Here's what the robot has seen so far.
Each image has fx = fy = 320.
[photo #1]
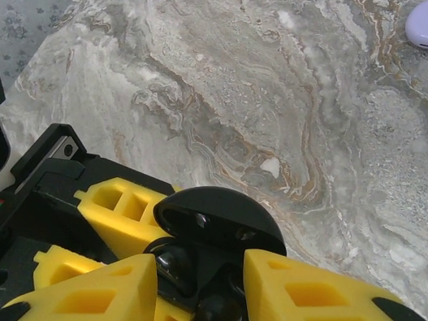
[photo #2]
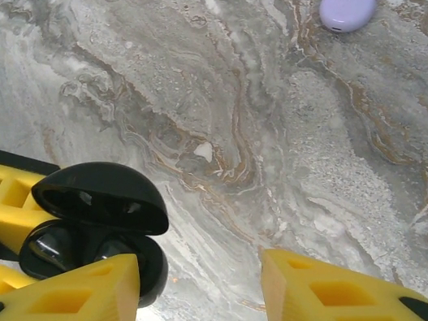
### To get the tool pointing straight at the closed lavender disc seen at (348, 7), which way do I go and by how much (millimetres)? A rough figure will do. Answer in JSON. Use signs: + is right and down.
{"right_mm": 144, "down_mm": -64}

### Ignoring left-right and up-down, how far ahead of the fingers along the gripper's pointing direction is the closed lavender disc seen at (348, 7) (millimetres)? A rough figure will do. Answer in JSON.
{"value_mm": 256}

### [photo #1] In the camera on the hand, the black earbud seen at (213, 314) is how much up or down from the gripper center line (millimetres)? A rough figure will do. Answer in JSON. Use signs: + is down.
{"down_mm": 13}

